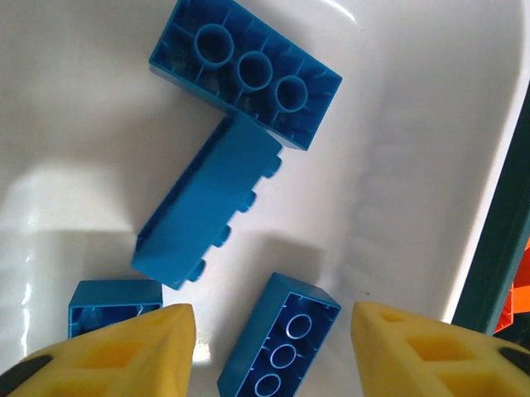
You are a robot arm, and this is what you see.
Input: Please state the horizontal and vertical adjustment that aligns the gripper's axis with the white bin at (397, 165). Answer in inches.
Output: 2.2 inches to the right and 0.9 inches up.
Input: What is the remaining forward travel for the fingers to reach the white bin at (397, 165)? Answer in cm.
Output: 6.6 centimeters.
